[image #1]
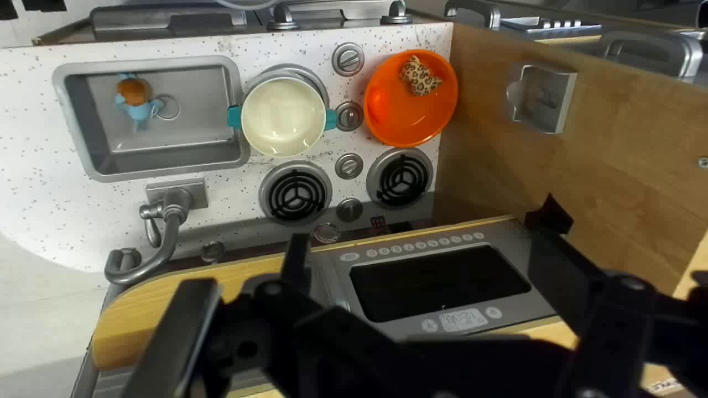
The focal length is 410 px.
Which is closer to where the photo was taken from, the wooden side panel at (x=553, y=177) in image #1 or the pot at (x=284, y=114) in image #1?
It looks like the wooden side panel is nearer.
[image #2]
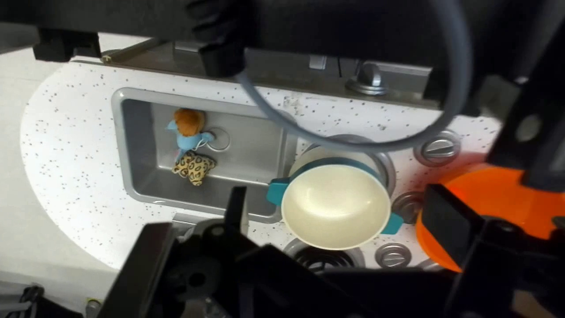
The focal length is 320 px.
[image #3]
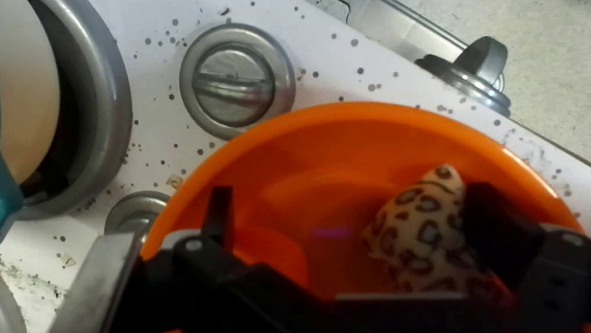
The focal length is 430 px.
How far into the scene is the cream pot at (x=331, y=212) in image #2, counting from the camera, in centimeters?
It's roughly 44.6 centimeters from the lens.
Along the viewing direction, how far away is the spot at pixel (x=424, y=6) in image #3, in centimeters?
Roughly 70.3 centimeters.
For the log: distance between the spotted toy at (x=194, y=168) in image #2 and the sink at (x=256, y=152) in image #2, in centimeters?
roughly 10.0 centimeters
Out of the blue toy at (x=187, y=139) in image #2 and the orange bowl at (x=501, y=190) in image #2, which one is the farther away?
My answer is the blue toy.
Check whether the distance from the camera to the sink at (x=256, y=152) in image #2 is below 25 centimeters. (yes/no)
no
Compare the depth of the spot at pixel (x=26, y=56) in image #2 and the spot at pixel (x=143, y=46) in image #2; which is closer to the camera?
The spot at pixel (x=143, y=46) in image #2 is in front.
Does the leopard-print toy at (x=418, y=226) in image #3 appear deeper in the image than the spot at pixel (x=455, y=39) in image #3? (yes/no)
no
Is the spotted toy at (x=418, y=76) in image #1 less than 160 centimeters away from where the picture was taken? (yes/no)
yes
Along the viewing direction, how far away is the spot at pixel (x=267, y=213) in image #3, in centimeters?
Its depth is about 18.6 centimeters.
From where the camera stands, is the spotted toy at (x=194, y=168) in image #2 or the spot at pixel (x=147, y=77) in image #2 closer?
Going with the spot at pixel (x=147, y=77) in image #2.
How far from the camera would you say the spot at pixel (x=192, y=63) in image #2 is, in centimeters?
The camera is 45.6 centimeters from the spot at pixel (x=192, y=63) in image #2.
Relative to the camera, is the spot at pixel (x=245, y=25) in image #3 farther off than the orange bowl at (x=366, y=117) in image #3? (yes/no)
yes
